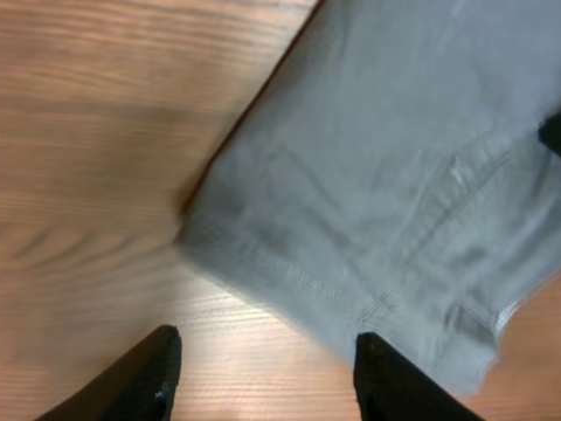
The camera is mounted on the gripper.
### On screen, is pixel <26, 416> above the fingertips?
No.

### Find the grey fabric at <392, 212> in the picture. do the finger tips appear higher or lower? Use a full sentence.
The finger tips are lower in the picture.

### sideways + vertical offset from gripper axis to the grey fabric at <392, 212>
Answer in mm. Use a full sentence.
The sideways and vertical offset from the gripper's axis to the grey fabric at <392, 212> is 91 mm right and 53 mm down.

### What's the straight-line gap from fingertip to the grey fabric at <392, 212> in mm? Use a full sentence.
Right now, the grey fabric at <392, 212> is 211 mm from the gripper tips.

